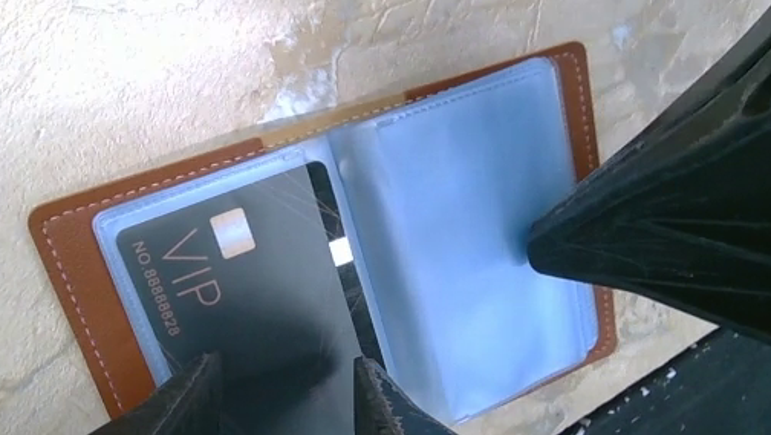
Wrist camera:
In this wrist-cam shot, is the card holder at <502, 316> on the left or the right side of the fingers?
right

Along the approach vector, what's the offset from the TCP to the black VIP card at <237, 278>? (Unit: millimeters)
about 19 millimeters

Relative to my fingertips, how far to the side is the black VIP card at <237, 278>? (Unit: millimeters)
left: 12 millimeters

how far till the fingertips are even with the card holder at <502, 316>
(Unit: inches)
about 1.1 inches

